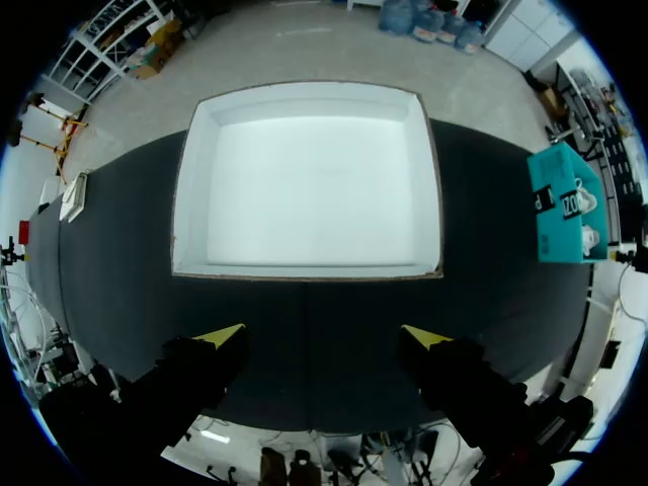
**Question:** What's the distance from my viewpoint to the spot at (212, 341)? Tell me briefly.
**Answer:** The range from the camera to the spot at (212, 341) is 7.3 centimeters.

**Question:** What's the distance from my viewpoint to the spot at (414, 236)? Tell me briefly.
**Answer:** The range from the camera to the spot at (414, 236) is 33.8 centimeters.

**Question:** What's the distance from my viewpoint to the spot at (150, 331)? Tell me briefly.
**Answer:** The range from the camera to the spot at (150, 331) is 35.4 centimeters.

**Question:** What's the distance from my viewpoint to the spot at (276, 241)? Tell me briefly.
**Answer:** The range from the camera to the spot at (276, 241) is 35.1 centimeters.

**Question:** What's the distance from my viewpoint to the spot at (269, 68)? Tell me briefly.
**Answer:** The range from the camera to the spot at (269, 68) is 34.6 centimeters.

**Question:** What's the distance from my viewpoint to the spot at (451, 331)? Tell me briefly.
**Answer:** The range from the camera to the spot at (451, 331) is 34.8 centimeters.

